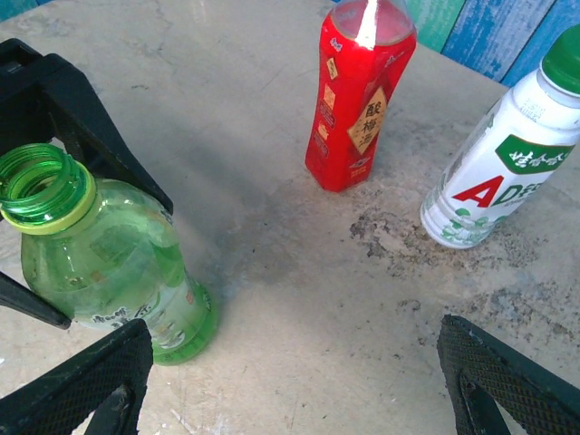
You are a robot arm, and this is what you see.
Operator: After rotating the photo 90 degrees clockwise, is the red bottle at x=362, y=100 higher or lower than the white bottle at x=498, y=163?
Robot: Higher
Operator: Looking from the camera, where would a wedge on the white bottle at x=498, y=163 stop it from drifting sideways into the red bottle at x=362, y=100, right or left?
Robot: Left
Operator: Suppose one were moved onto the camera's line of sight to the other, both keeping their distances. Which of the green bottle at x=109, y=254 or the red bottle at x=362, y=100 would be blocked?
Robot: The red bottle
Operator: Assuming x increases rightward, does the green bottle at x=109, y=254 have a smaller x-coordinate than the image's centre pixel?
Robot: Yes
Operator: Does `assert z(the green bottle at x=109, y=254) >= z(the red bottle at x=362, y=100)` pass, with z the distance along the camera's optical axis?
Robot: No
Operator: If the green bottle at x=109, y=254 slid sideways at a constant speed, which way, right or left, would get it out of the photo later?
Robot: Right
